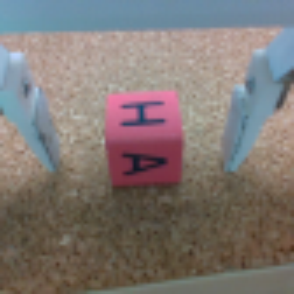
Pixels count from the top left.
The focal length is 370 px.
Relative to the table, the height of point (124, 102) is 3.7 cm.
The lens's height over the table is 15.6 cm.
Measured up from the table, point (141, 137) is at 3.5 cm.
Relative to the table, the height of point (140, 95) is 3.7 cm.
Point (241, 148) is 2.2 cm above the table.
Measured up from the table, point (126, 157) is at 2.3 cm.
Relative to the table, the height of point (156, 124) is 3.6 cm.
